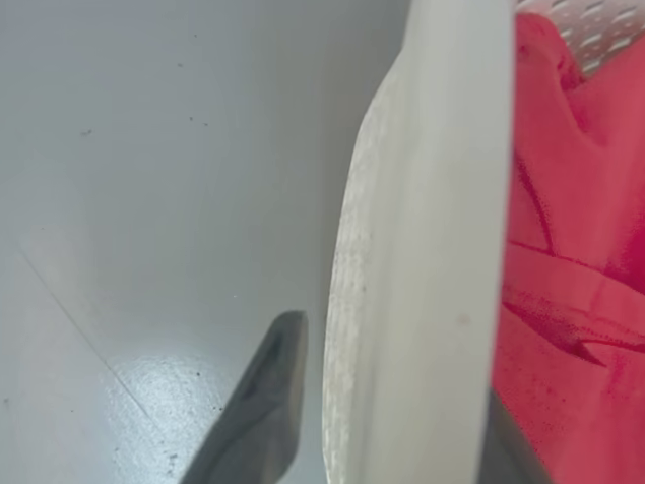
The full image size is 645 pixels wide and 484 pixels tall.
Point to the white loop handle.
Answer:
(432, 203)

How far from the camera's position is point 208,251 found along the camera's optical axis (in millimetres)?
200

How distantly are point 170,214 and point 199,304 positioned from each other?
0.038m

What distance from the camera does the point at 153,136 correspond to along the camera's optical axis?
0.202 metres

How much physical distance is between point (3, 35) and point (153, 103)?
60 mm

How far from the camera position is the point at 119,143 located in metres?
0.201

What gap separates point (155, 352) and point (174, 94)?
4.03 inches

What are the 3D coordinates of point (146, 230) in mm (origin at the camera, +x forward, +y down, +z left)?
(203, -4, 70)

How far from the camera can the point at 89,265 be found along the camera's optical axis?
0.202 meters

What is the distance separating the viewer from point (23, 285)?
0.198 metres

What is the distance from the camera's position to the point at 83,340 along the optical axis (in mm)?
200

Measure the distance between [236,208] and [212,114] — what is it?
0.039 meters

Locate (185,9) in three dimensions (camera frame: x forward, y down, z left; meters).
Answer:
(0.199, -0.092, 0.054)

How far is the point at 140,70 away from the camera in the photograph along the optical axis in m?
0.201

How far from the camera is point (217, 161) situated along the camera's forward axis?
20.1 cm
